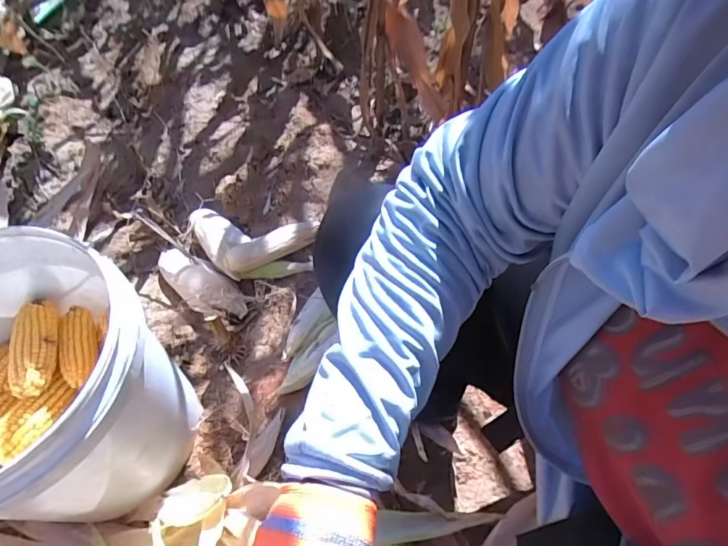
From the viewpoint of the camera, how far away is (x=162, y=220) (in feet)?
2.958

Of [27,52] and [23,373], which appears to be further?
[27,52]

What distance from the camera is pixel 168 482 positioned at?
645mm

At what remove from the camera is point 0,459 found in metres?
0.502

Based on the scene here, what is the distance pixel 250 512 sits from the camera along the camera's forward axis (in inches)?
23.32

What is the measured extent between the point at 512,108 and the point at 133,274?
84.9 centimetres

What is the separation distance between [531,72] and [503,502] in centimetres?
59.3

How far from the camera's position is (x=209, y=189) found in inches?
39.81

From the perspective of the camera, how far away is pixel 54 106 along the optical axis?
1.136 m

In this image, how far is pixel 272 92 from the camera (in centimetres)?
117.6

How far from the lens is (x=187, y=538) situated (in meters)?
0.597

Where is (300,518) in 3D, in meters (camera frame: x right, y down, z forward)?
(-0.037, 0.142, 0.258)

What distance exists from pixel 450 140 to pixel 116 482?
56.5 centimetres

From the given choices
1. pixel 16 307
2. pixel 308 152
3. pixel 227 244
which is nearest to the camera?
pixel 16 307

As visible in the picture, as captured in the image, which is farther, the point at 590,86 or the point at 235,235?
the point at 235,235

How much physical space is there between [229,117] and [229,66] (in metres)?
0.235

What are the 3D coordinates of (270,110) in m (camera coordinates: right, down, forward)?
(-0.236, -0.411, 1.122)

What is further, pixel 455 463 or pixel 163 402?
pixel 455 463

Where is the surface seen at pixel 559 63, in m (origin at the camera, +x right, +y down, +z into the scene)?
(0.102, -0.110, 0.233)

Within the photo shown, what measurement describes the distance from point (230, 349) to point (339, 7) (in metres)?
1.267

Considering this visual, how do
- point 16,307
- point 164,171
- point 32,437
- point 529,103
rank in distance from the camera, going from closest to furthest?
point 529,103 < point 32,437 < point 16,307 < point 164,171

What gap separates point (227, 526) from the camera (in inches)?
22.67

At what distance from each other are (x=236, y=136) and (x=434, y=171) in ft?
2.992
